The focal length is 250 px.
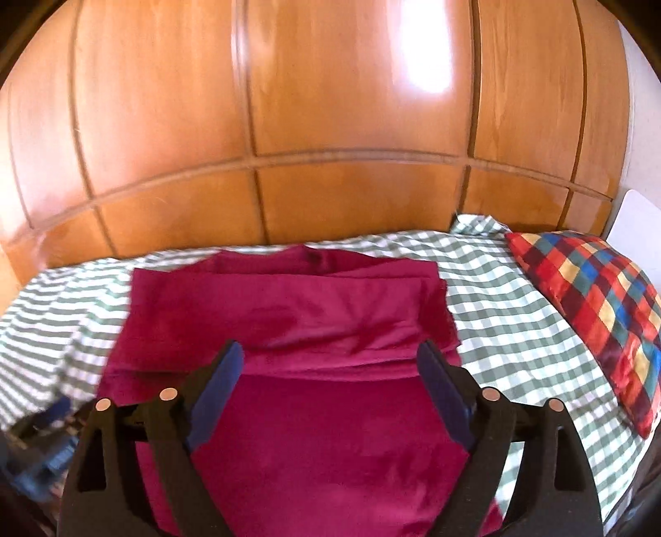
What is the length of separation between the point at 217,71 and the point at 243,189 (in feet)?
0.706

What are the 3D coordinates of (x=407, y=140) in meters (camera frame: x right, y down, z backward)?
(0.126, -0.228, -0.371)

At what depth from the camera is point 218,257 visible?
0.342m

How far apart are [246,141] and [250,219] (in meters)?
0.143

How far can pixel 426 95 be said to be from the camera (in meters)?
0.317

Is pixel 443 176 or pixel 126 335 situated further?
pixel 443 176

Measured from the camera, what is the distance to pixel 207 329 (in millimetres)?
237

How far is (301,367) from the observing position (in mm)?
206

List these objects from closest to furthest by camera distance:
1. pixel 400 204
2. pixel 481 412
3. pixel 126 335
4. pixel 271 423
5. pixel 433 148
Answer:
pixel 481 412 → pixel 271 423 → pixel 126 335 → pixel 433 148 → pixel 400 204

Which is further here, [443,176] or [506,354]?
[443,176]

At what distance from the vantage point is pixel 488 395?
6.6cm

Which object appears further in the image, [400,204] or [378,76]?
[400,204]

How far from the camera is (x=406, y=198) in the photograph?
17.30 inches

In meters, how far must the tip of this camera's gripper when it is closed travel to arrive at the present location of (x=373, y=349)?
0.100

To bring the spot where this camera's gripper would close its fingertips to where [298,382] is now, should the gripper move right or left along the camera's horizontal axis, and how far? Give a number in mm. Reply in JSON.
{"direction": "left", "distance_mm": 30}

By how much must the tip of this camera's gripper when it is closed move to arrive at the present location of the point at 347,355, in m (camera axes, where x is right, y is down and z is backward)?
(0.013, 0.031, -0.084)

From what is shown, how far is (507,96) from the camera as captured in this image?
0.299 metres

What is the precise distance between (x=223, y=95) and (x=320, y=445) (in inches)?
18.19

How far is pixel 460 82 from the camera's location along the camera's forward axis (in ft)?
0.971

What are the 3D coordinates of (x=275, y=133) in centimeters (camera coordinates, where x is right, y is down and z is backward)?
(-8.8, -22.5, -35.0)

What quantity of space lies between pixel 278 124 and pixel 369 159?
0.520ft

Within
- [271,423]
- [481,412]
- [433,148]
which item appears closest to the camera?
[481,412]

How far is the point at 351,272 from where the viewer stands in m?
0.296

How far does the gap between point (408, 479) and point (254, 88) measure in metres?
0.500

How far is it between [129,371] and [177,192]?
32.6 cm

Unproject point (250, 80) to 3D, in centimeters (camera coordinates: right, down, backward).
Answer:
(-12.2, -29.7, -28.8)

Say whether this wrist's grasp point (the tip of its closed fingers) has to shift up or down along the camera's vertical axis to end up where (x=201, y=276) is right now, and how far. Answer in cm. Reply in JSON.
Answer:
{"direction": "up", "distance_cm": 3.6}
